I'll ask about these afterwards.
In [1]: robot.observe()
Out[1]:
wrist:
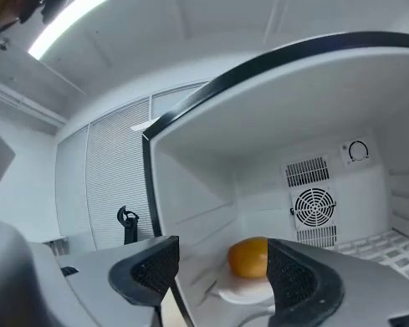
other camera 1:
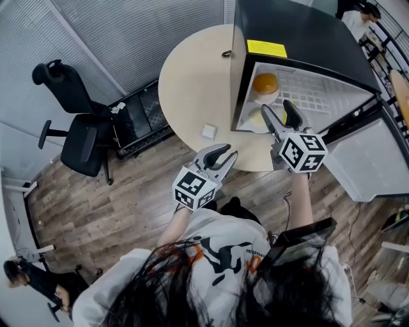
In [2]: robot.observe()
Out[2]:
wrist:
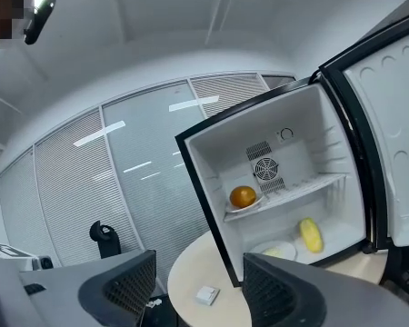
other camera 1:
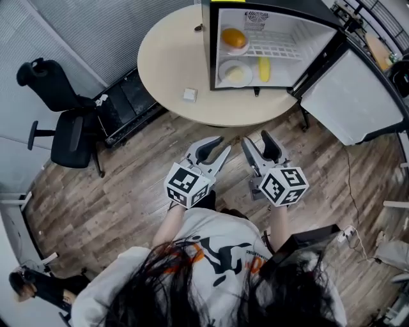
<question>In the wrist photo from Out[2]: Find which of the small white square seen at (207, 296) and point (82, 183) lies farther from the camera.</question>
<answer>The farther one is point (82, 183).</answer>
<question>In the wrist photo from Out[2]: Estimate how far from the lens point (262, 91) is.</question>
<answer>72.2 inches or so.</answer>
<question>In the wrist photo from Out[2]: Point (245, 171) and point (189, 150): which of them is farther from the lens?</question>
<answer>Looks like point (245, 171).</answer>
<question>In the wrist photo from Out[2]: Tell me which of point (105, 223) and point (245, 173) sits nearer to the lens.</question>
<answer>It looks like point (245, 173) is nearer.</answer>
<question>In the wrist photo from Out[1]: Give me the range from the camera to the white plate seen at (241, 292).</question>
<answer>That's 4.2 inches.</answer>
